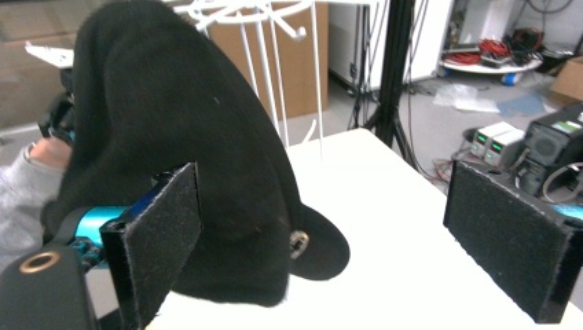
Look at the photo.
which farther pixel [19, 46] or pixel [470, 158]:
pixel [19, 46]
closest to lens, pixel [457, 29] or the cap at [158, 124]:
the cap at [158, 124]
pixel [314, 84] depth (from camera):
2.15 metres
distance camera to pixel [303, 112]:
2.25 metres
